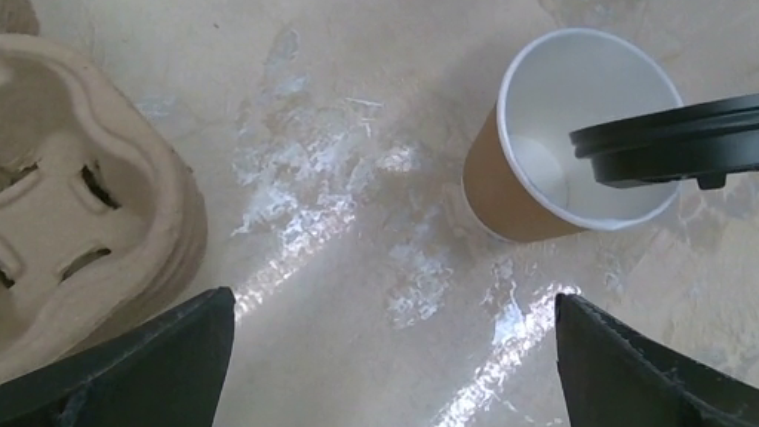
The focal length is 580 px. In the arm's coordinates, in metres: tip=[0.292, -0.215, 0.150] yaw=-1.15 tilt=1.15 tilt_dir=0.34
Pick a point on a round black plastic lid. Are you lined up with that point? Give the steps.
Round black plastic lid: at (706, 143)
Going straight down, the gripper lands at: (347, 349)
Gap right in the image ≈ 0.081 m
Gap up in the image ≈ 0.043 m
Image right, in the arm's axes = (cos(yaw), sin(yaw)) = (cos(-1.15), sin(-1.15)) = (0.408, -0.913)
Image up, in the arm's axes = (-sin(yaw), cos(yaw)) = (0.913, 0.408)
Move = gap right × image right + gap up × image up = 0.081 × (0.408, -0.913) + 0.043 × (0.913, 0.408) = (0.072, -0.056) m
Target = tip + move = (0.292, -0.215) + (0.072, -0.056) = (0.364, -0.271) m
Length of the move = √(0.072² + (-0.056)²) = 0.091 m
Lined up (within 0.02 m)? 0.091 ≥ 0.02, so no
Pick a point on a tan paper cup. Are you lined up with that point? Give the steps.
Tan paper cup: at (578, 79)
Going straight down, the gripper lands at: (347, 349)
Gap right in the image ≈ 0.099 m
Gap up in the image ≈ 0.121 m
Image right, in the arm's axes = (cos(yaw), sin(yaw)) = (cos(-1.15), sin(-1.15)) = (0.408, -0.913)
Image up, in the arm's axes = (-sin(yaw), cos(yaw)) = (0.913, 0.408)
Move = gap right × image right + gap up × image up = 0.099 × (0.408, -0.913) + 0.121 × (0.913, 0.408) = (0.151, -0.041) m
Target = tip + move = (0.292, -0.215) + (0.151, -0.041) = (0.443, -0.256) m
Length of the move = √(0.151² + (-0.041)²) = 0.156 m
Lined up (within 0.02 m)? 0.156 ≥ 0.02, so no
